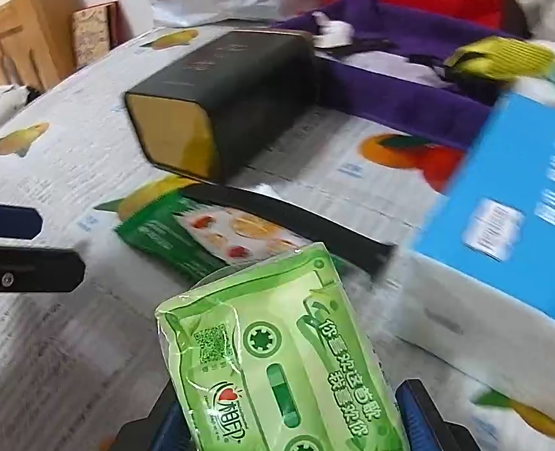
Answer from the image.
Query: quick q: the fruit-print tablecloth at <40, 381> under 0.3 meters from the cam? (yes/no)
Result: Yes.
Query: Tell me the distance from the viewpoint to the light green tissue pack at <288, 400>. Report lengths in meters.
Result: Roughly 0.092 meters.
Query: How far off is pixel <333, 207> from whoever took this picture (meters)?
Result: Roughly 0.228 meters.
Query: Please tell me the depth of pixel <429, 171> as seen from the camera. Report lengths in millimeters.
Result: Roughly 243 millimeters.
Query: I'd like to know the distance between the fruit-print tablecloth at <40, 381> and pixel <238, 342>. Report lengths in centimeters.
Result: Roughly 13.5 centimeters.
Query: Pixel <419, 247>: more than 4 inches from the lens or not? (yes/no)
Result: Yes.
